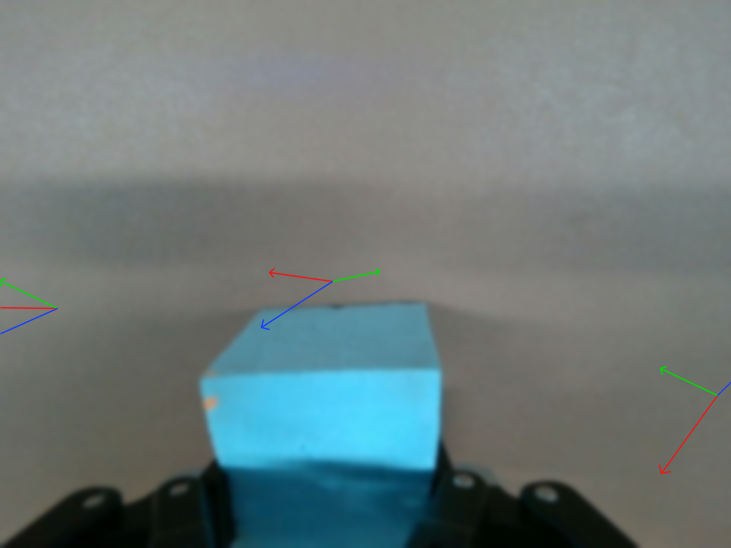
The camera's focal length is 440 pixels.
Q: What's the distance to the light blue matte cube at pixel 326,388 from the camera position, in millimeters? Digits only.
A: 110
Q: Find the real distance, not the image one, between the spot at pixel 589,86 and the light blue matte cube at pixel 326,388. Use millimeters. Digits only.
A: 129
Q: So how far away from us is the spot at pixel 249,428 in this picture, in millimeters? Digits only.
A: 114
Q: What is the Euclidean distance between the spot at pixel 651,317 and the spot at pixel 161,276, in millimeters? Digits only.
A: 186
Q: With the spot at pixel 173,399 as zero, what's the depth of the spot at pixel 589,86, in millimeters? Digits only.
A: -36
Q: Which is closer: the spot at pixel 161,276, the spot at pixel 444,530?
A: spot at pixel 444,530
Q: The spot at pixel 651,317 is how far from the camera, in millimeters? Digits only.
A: 164
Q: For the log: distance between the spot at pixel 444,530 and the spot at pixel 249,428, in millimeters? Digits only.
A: 54
